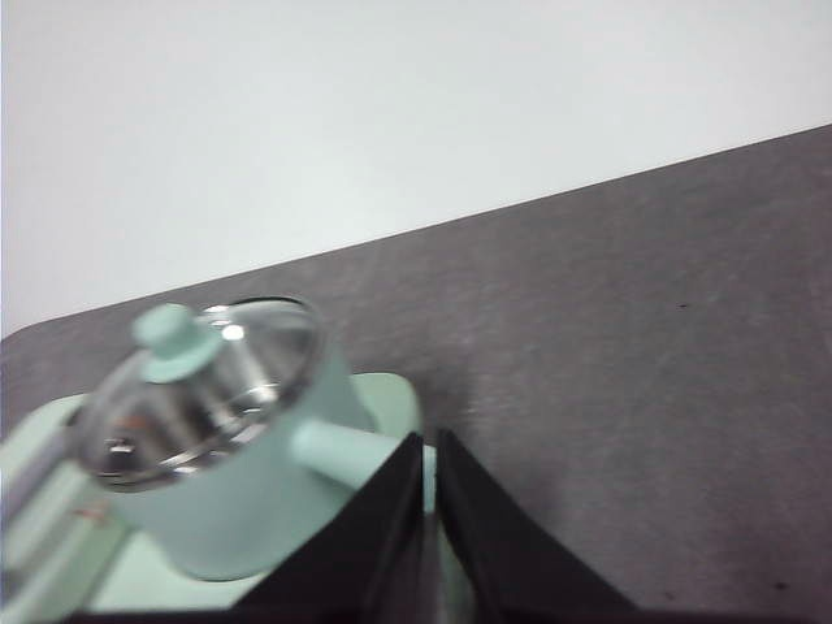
* **fingertip distance (the green lid knob) (centimetres):** 24
